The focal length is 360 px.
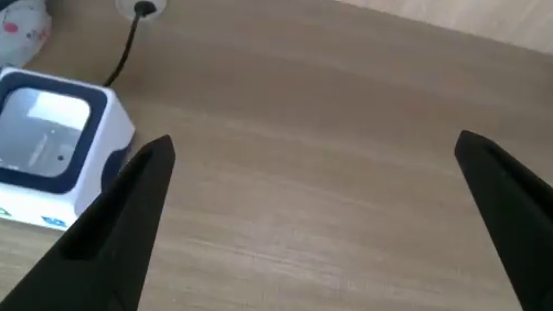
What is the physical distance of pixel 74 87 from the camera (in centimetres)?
29.4

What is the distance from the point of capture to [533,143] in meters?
0.434

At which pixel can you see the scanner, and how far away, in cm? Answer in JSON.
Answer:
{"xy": [34, 147], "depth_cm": 27.5}

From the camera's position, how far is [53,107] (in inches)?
11.31

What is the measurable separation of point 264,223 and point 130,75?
0.213m

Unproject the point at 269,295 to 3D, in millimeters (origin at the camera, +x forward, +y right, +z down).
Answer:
(311, -6, 122)

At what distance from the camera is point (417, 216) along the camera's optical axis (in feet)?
1.202

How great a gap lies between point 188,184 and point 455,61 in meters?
0.382

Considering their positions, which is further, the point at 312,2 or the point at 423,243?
the point at 312,2

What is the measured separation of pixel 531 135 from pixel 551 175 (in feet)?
0.183

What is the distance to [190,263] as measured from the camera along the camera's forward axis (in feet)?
1.027

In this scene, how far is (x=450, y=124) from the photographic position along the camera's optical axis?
428mm

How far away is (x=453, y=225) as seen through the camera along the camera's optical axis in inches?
14.48

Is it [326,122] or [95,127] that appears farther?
[326,122]

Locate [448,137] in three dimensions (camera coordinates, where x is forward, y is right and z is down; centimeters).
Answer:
(41.9, 20.3, -2.2)

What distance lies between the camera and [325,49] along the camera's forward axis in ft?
1.476

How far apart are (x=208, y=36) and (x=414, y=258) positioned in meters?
0.335
